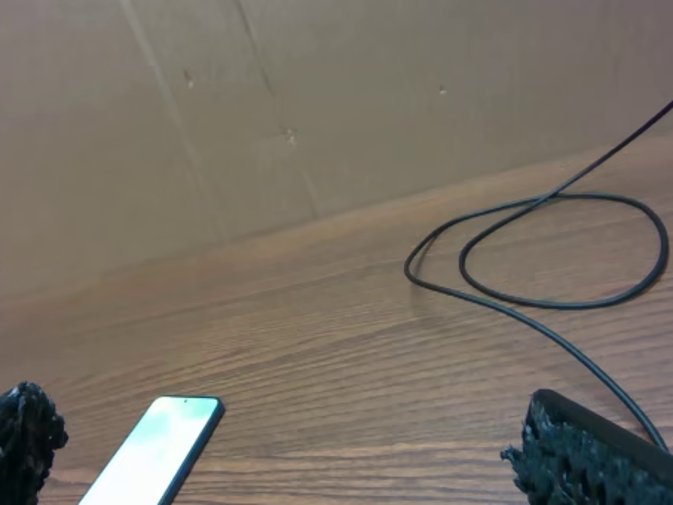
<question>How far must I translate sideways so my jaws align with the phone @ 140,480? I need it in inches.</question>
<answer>Left: 4.3 in.</answer>
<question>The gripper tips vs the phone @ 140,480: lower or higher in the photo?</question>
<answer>Higher.</answer>
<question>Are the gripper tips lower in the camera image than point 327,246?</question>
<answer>Yes.</answer>
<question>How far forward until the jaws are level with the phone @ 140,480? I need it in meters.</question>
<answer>0.167 m.</answer>
